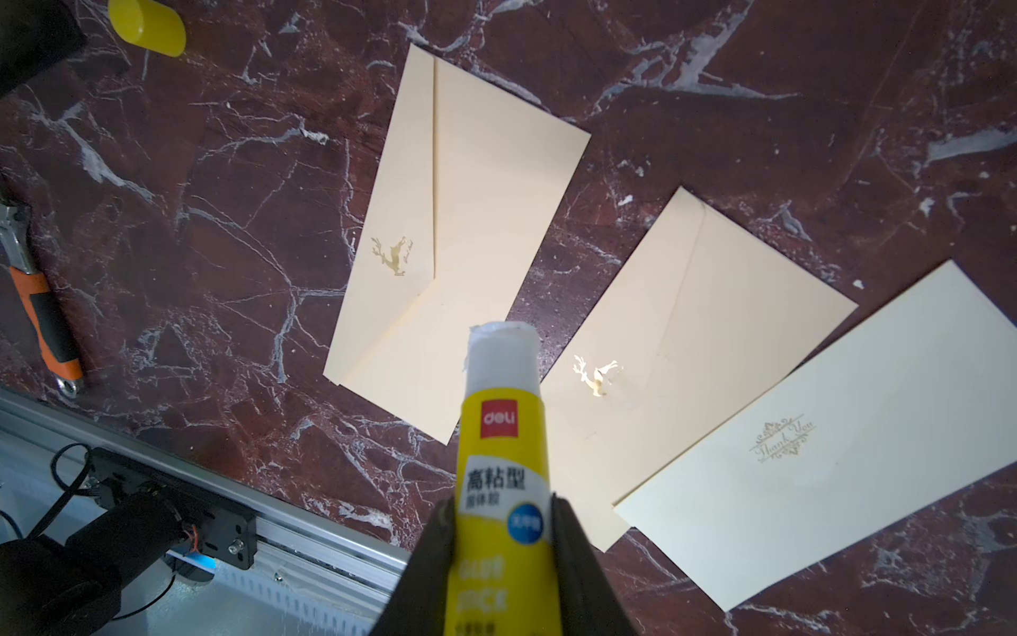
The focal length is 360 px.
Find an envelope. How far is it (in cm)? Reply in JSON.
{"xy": [478, 155], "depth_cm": 20.8}
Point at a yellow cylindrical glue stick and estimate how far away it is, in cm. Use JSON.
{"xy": [503, 575], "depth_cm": 7.0}
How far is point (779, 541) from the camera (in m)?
0.234
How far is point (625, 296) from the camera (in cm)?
21.1
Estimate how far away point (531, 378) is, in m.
0.103
